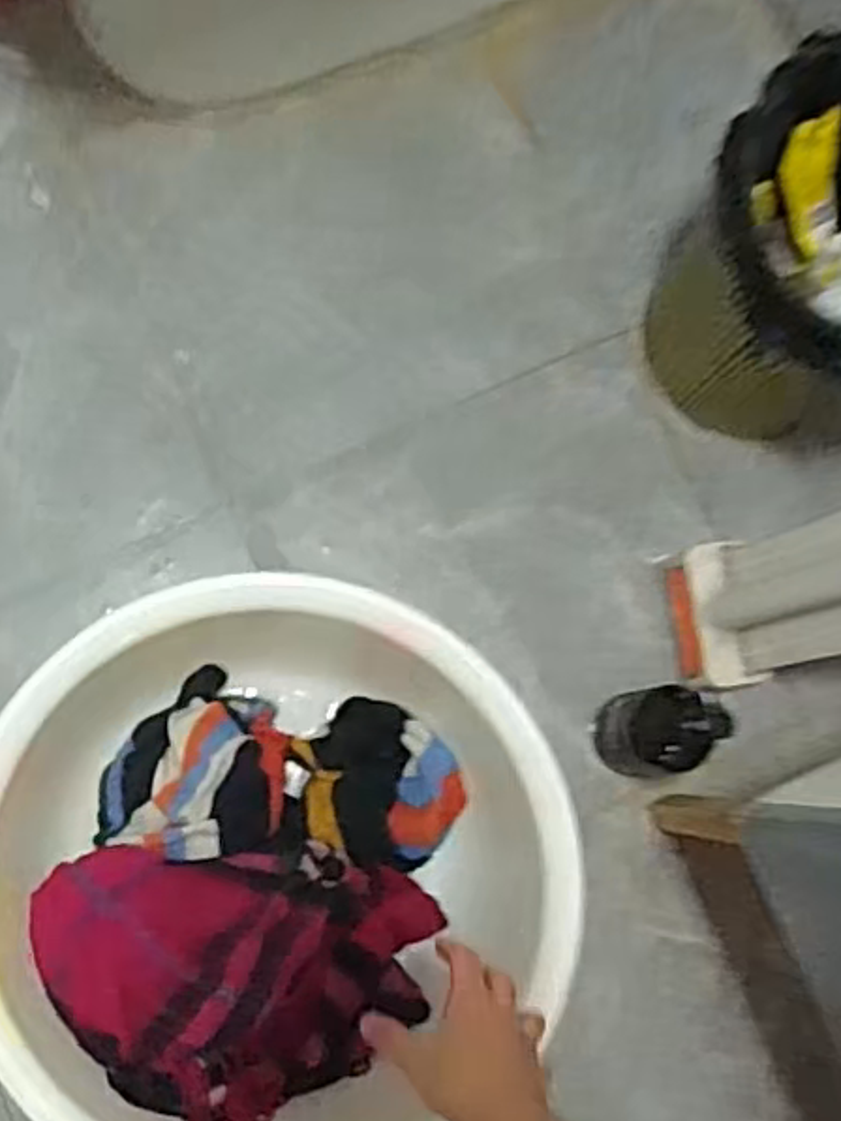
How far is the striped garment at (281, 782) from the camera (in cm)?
91.1
